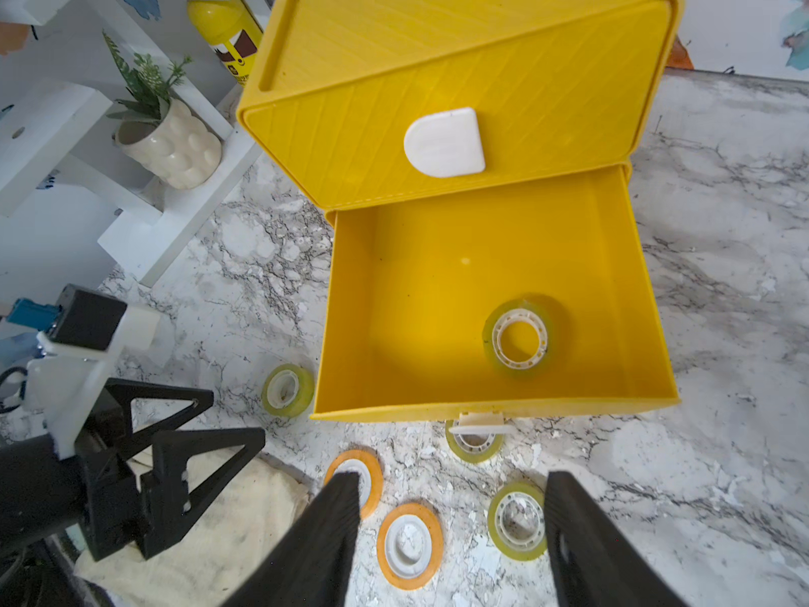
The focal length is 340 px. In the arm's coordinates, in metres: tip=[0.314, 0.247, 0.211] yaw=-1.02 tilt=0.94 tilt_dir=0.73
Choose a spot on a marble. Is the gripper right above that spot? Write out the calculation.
Marble: pixel (761, 487)
Going straight down, the gripper lands at: (503, 485)
Error right in the image ≈ 0.174 m
Error up in the image ≈ 0.000 m
Image right, in the arm's axes = (cos(yaw), sin(yaw)) = (cos(-1.02), sin(-1.02)) = (0.523, -0.852)
Image up, in the arm's axes = (-sin(yaw), cos(yaw)) = (0.852, 0.523)
Move = error right × image right + error up × image up = 0.174 × (0.523, -0.852) + 0.000 × (0.852, 0.523) = (0.091, -0.148) m
Goal = tip + move = (0.314, 0.247) + (0.091, -0.148) = (0.405, 0.099) m
Length of the move = √(0.091² + (-0.148)²) = 0.174 m
Lined up (within 0.02 m)? 0.174 ≥ 0.02, so no
